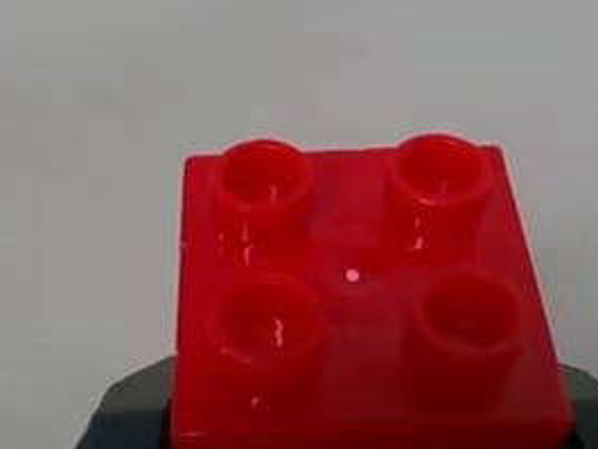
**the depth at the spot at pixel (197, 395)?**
About 0.069 m

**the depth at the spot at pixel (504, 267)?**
About 0.077 m

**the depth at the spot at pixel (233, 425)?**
About 0.067 m

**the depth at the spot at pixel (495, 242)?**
About 0.078 m

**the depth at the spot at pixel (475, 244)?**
About 0.078 m

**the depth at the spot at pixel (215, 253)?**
About 0.078 m

